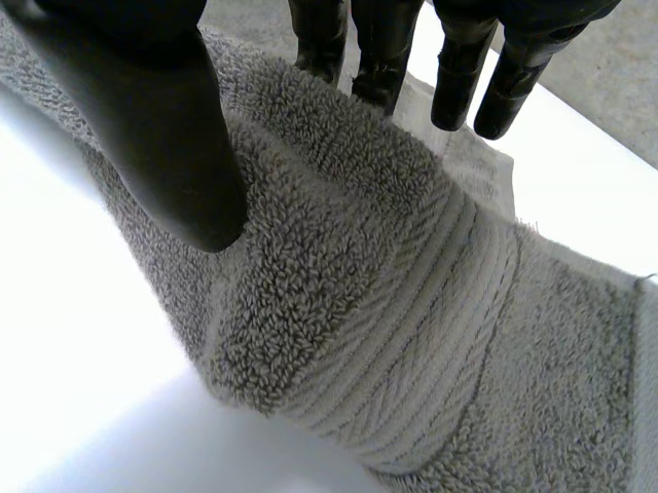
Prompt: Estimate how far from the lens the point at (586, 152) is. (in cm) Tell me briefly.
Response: 45.9 centimeters.

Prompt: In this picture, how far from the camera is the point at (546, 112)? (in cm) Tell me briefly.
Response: The depth is 49.6 centimeters.

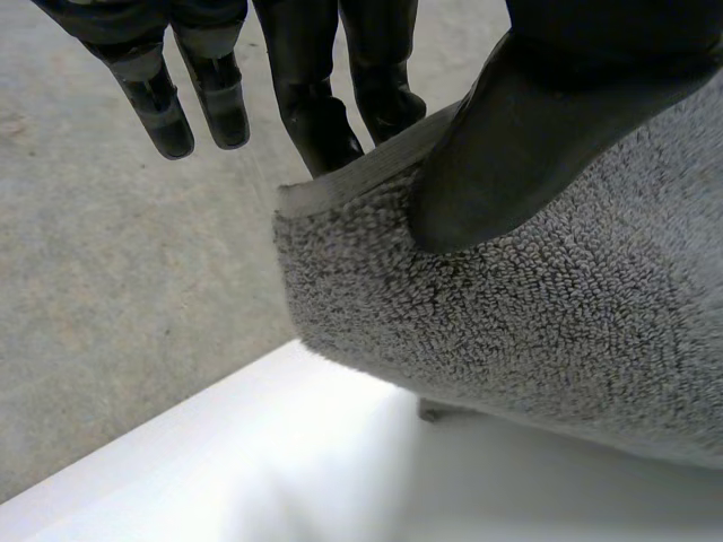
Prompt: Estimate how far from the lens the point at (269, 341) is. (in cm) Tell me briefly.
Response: 68.7 centimeters.

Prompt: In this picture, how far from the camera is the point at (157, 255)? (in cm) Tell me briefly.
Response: The depth is 61.2 centimeters.

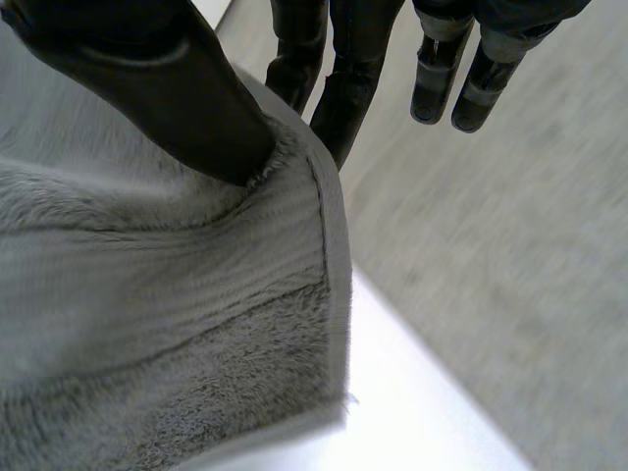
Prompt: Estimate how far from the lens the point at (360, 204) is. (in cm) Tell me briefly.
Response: 76.7 centimeters.

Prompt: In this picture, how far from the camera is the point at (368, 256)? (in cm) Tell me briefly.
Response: The depth is 75.5 centimeters.

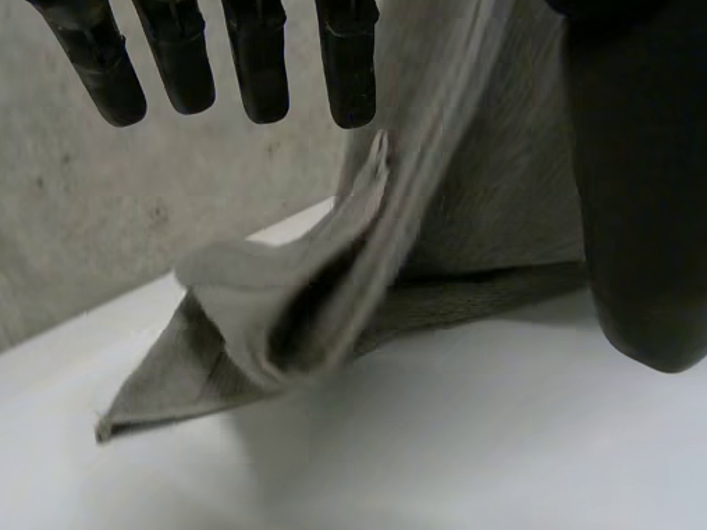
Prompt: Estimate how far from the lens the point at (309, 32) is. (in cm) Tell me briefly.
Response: 84.9 centimeters.

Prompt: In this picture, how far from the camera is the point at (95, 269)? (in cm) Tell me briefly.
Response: The depth is 63.7 centimeters.

